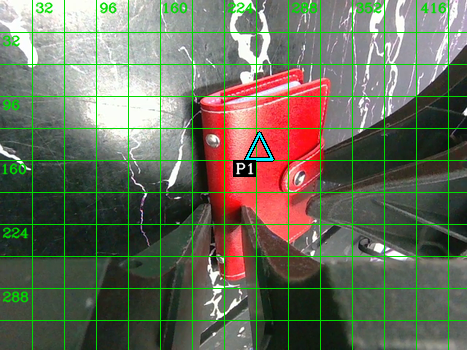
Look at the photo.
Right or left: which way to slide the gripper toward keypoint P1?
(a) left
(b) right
b
